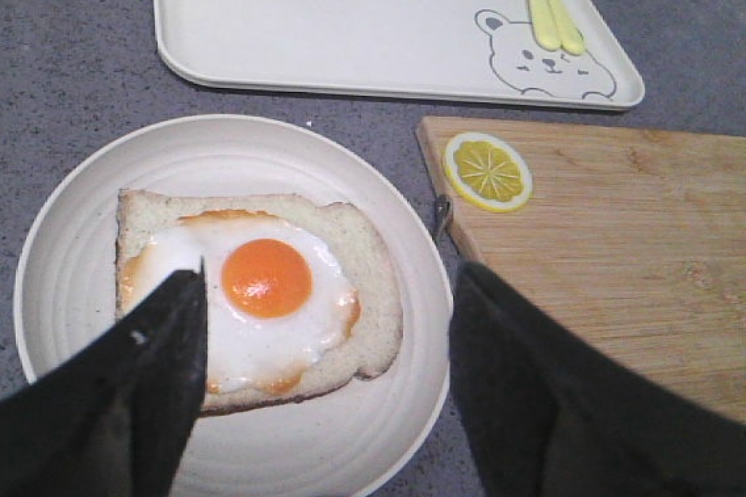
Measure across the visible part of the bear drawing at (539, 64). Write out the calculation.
Real size ≈ 10.0 cm
Edge pixels: (488, 39), (605, 97)
Size in the image = sqrt((605 - 488)^2 + (97 - 39)^2) = 131 px
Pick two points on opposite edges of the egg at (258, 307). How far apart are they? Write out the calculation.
Real size ≈ 8.9 cm
Edge pixels: (185, 216), (307, 367)
Size in the image = sqrt((307 - 185)^2 + (367 - 216)^2) = 194 px
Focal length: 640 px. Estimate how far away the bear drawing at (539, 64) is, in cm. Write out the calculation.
Distance = focal length * real size / size in the image = 640 * 10.0 / 131 = 48.9 cm
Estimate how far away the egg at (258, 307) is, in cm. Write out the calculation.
Distance = focal length * real size / size in the image = 640 * 8.9 / 194 = 29.4 cm
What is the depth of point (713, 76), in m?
0.572
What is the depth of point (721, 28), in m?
0.633
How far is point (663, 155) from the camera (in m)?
0.454
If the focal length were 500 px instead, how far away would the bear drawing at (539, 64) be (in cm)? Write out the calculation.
Distance = focal length * real size / size in the image = 500 * 10.0 / 131 = 38.2 cm
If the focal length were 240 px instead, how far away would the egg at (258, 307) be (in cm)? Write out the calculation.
Distance = focal length * real size / size in the image = 240 * 8.9 / 194 = 11.0 cm
